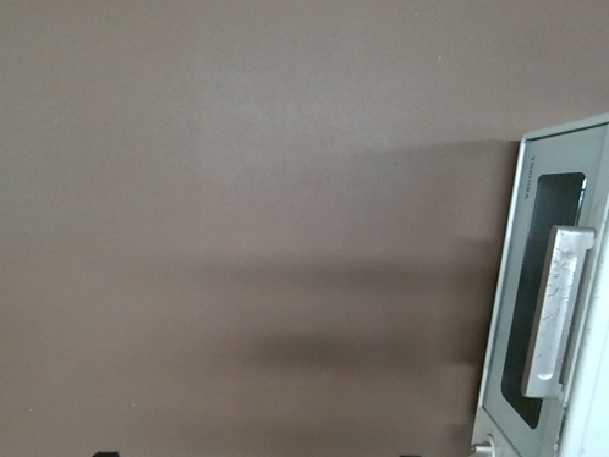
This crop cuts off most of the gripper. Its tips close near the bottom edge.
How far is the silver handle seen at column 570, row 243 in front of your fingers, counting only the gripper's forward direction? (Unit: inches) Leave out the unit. 7.7
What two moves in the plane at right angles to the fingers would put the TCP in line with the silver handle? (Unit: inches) 8.1 to the right / 2.6 up
